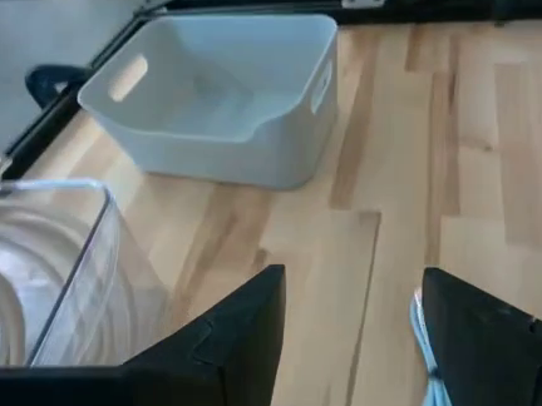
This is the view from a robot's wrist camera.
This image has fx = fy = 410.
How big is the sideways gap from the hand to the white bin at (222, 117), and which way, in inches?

left by 4.2

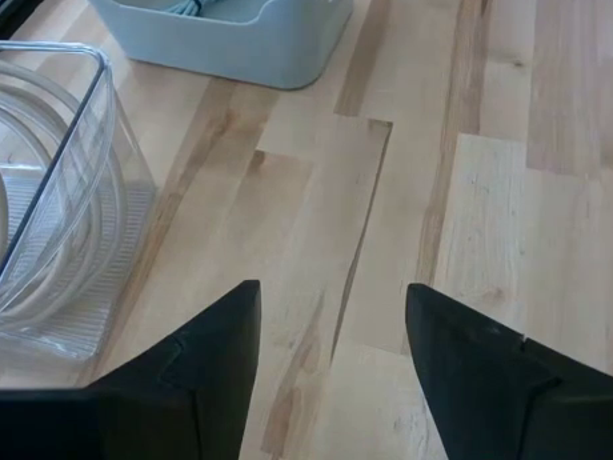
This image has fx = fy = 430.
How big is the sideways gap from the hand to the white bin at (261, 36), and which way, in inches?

left by 1.3

